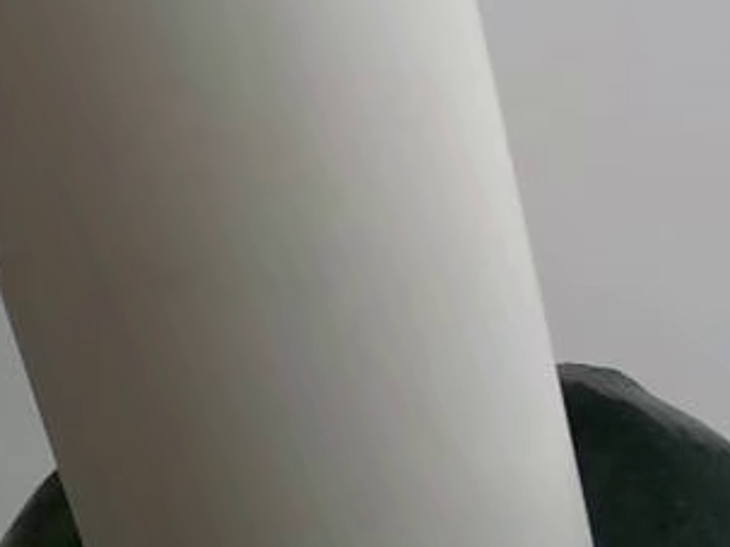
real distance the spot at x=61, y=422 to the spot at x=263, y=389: 0.6 in
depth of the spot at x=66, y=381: 2.3 in
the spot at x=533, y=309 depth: 2.6 in
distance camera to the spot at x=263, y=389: 2.2 in
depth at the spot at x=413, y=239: 2.3 in
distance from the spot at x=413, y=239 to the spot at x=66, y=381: 0.9 in
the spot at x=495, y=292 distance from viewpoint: 2.4 in
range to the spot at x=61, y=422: 2.4 in
